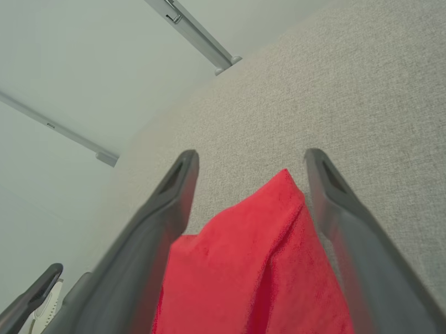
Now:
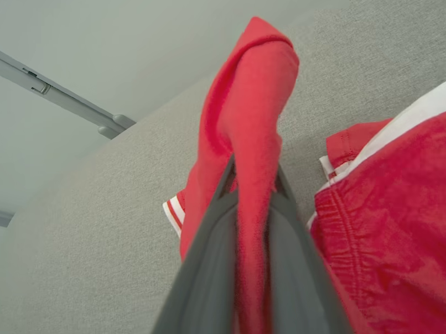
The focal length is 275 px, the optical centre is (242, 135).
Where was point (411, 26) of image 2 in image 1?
out of view
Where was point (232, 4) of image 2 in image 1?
out of view
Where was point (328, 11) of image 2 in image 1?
out of view
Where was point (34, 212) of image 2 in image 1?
[186, 98]
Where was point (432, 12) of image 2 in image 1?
out of view
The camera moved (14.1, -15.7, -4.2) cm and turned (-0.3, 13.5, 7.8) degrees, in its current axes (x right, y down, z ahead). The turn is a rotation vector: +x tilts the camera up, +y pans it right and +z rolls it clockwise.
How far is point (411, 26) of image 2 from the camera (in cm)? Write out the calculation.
Same point in image 1: out of view, so can't triangulate
Estimated depth ≈ 21.3 cm
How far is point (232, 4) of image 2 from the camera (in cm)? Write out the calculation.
Same point in image 1: out of view, so can't triangulate
Estimated depth ≈ 56.1 cm
